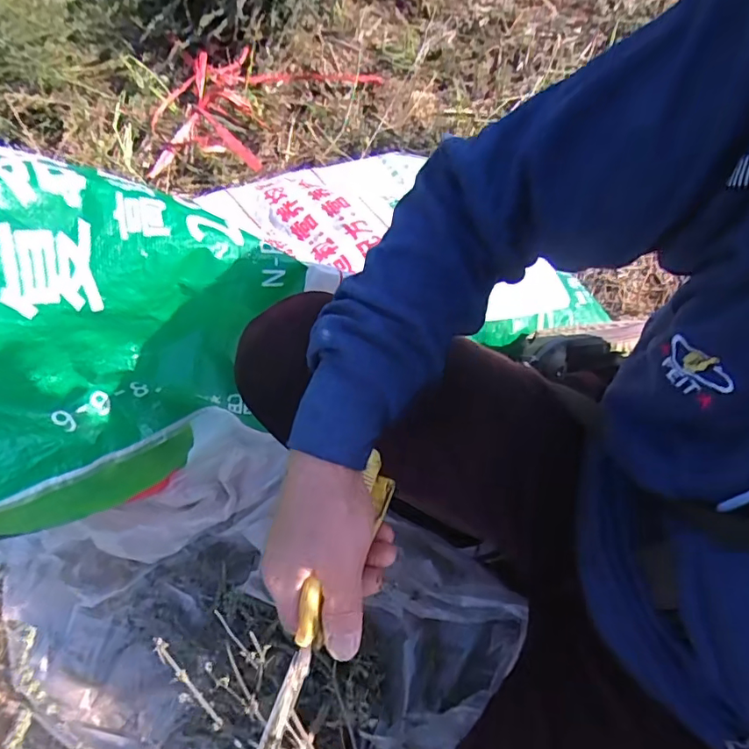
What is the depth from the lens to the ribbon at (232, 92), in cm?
93.3
